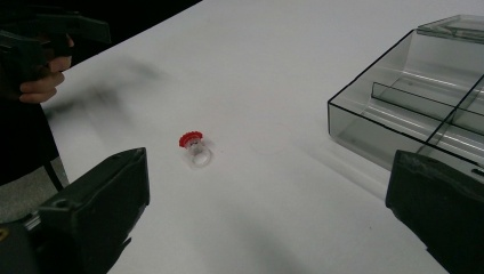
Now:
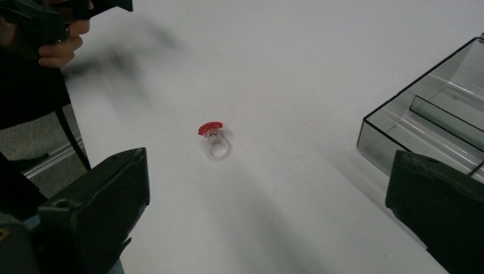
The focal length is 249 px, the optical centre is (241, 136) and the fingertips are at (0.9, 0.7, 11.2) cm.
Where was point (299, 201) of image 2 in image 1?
[282, 193]
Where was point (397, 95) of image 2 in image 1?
[355, 79]
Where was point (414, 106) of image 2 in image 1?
[378, 94]
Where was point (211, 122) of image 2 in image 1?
[190, 132]
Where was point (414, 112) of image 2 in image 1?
[379, 100]
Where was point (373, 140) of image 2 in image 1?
[344, 124]
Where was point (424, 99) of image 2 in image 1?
[382, 85]
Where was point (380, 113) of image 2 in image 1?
[345, 97]
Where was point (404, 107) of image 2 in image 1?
[367, 95]
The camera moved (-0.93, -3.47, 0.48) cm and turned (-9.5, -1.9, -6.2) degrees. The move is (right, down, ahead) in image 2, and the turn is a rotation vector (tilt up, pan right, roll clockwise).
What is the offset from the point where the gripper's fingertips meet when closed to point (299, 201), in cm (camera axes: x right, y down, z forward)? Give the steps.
Match in image 1: (282, 193)
Lens distortion: small
Without the rotation = (282, 193) rotated by (9.5, 1.9, 6.2) degrees = (285, 155)
Disparity in y = 155 - 201 = -46 px
Pixels from centre = 155 - 136 = 19 px
Depth = (focal length × move down - pixels from centre × move ahead) / disparity = (249 × (-3.47) - 19 × 0.48) / (-46) = (-864.03 - 9.12) / (-46) = -873.15 / (-46) = 19.0 cm
Right of the camera = (x - centre x) × depth / focal length = (299 - 241) × 19.0 / 249 = 4.4 cm
Down from the camera = (y - centre y) × depth / focal length = (201 - 136) × 19.0 / 249 = 5.0 cm
Offset = (right, down, depth) - fingertips = (4.4, 5.0, 19.0) - (0.9, 0.7, 11.2) = (3.5, 4.3, 7.8) cm
Between the fingers? no
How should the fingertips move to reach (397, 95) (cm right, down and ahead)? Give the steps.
Match in image 1: (355, 79)
Lens distortion: small
Without the rotation = (355, 79) rotated by (9.5, 1.9, 6.2) degrees = (379, 46)
Disparity in y = 46 - 95 = -49 px
Pixels from centre = 46 - 136 = -90 px
Depth = (focal length × move down - pixels from centre × move ahead) / disparity = (249 × (-3.47) - (-90) × 0.48) / (-49) = (-864.03 - (-43.2)) / (-49) = -820.83 / (-49) = 16.8 cm
Right of the camera = (x - centre x) × depth / focal length = (397 - 241) × 16.8 / 249 = 10.5 cm
Down from the camera = (y - centre y) × depth / focal length = (95 - 136) × 16.8 / 249 = -2.8 cm
Offset = (right, down, depth) - fingertips = (10.5, -2.8, 16.8) - (0.9, 0.7, 11.2) = (9.6, -3.5, 5.6) cm
Between the fingers? no
